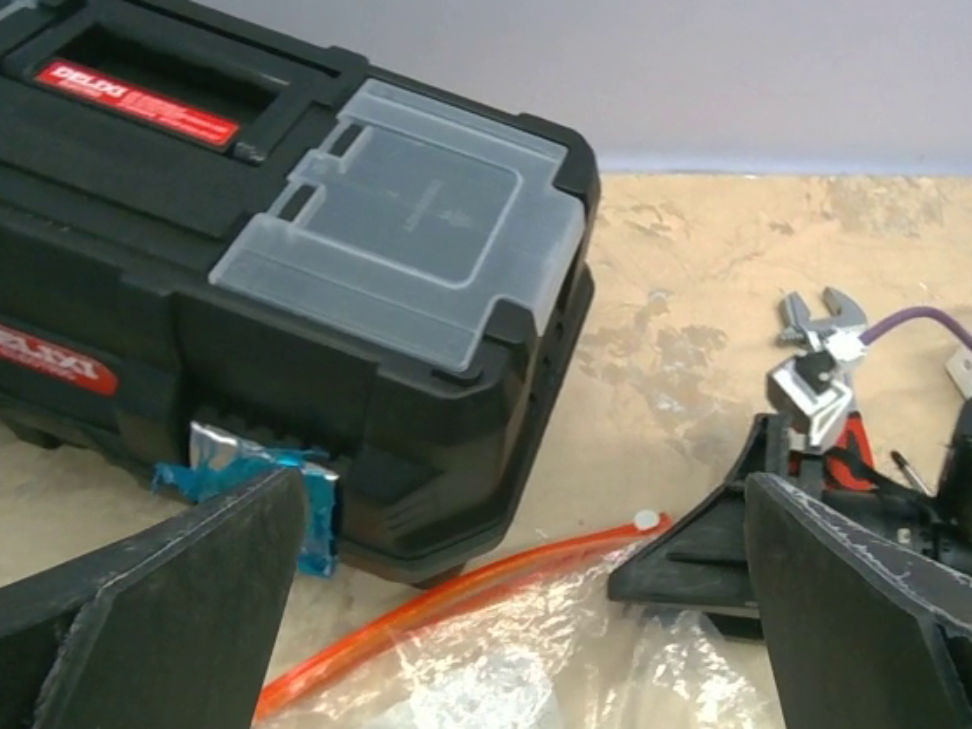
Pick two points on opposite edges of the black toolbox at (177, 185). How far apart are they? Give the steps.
Real size ≈ 21.5 cm
Edge pixels: (86, 445), (236, 19)
Apparent size = √((236 − 86)² + (445 − 19)²) = 452 px
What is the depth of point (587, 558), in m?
0.464
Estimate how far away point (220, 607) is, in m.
0.110
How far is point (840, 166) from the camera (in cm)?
75.1
